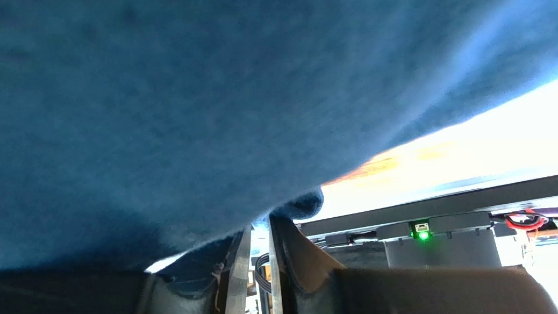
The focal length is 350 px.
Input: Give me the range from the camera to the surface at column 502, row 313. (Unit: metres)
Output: It's 0.032 m away.
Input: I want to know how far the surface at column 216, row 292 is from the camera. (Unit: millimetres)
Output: I'd estimate 64 mm.
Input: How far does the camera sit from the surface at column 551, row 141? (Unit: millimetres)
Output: Maybe 108 mm.
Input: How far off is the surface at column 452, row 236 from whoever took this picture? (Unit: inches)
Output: It's about 7.6 in away.
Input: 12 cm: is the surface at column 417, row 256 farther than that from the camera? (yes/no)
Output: Yes
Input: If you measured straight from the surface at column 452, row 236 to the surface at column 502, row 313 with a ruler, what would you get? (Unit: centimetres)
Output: The distance is about 18.1 cm.
